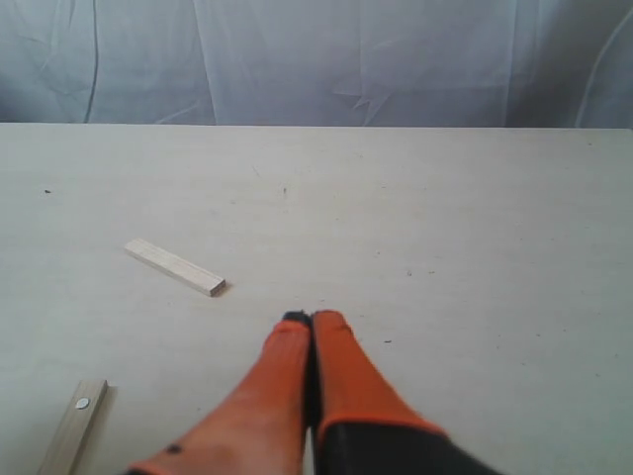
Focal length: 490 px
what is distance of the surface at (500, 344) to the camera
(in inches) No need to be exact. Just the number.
14
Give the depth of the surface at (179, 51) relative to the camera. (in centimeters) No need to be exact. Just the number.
74
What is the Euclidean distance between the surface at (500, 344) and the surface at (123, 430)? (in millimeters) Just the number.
255
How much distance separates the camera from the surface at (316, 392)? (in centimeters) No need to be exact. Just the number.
10
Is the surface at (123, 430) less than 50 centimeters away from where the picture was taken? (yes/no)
yes
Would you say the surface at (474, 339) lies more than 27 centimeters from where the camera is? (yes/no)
yes
